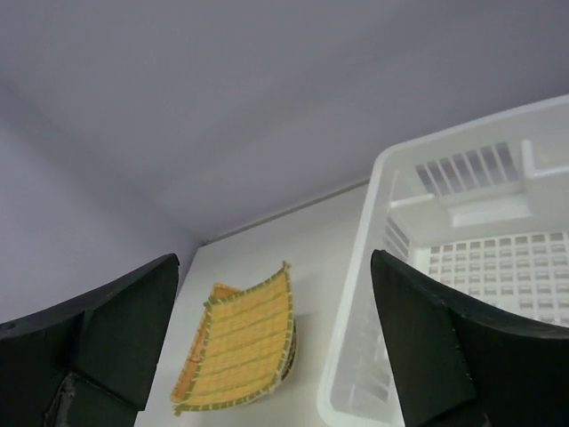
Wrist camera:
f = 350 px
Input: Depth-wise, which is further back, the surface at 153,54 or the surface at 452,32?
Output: surface at 153,54
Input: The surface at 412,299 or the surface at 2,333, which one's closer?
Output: surface at 2,333
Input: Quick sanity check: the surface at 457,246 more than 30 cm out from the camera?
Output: Yes
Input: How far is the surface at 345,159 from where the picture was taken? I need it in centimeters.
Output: 80.1
